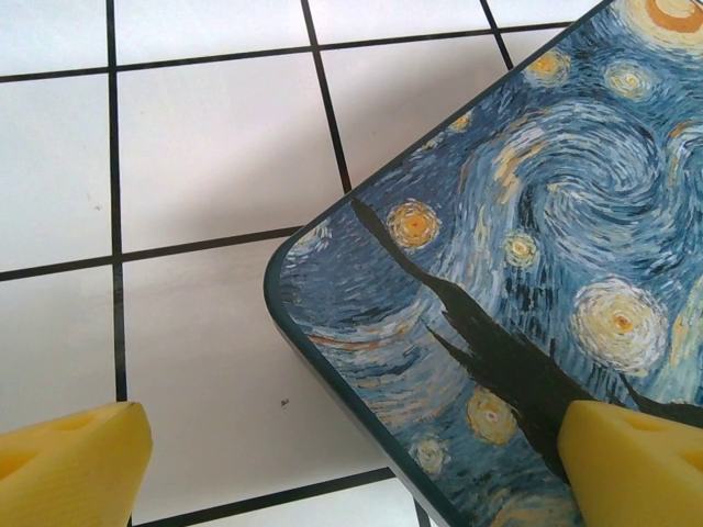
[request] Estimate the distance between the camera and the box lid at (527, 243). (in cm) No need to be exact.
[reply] Approx. 11 cm.
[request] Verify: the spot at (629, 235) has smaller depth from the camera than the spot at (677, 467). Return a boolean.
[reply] False
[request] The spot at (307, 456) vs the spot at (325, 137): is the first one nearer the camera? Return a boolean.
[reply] True
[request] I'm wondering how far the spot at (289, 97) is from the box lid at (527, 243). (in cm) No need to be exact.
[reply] Approx. 15 cm.
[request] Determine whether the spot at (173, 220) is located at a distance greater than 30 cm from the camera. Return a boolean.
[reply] False
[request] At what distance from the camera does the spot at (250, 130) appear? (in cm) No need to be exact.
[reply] Approx. 20 cm.
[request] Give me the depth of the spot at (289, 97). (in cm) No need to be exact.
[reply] Approx. 21 cm.
